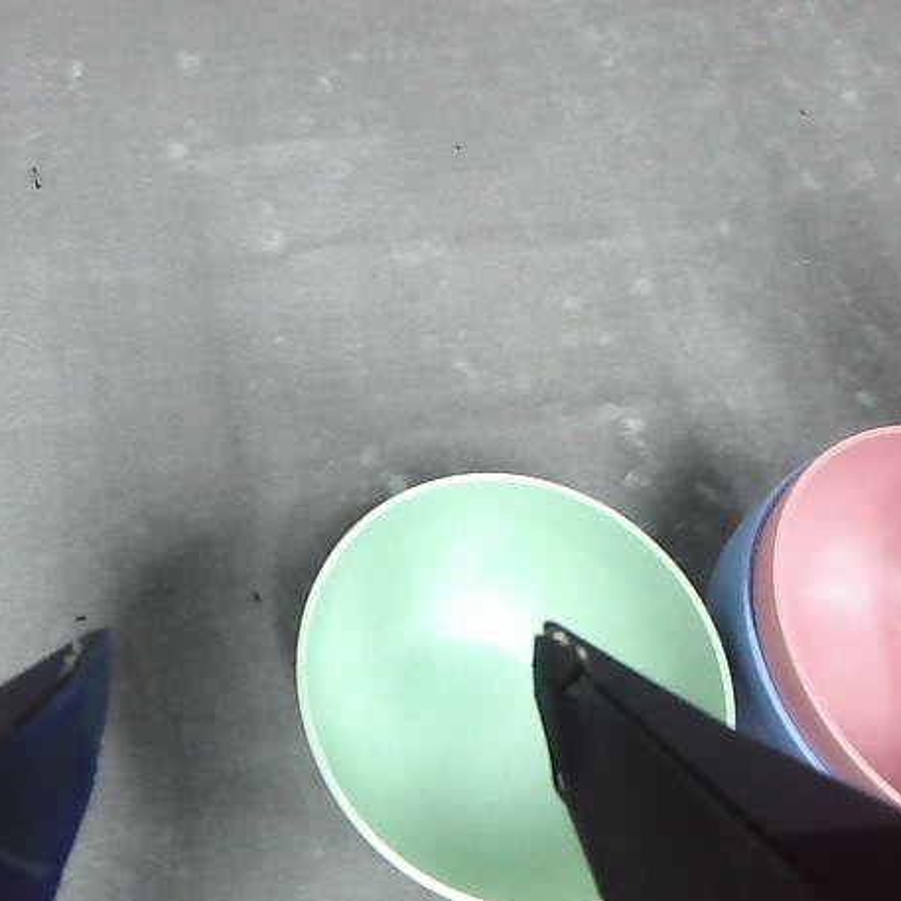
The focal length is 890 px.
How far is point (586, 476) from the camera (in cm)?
42.9
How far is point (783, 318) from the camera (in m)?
0.48
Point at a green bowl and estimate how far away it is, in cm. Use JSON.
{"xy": [430, 602], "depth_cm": 37.5}
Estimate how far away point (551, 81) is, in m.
0.56
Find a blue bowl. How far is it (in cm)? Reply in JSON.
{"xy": [763, 718], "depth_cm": 31.2}
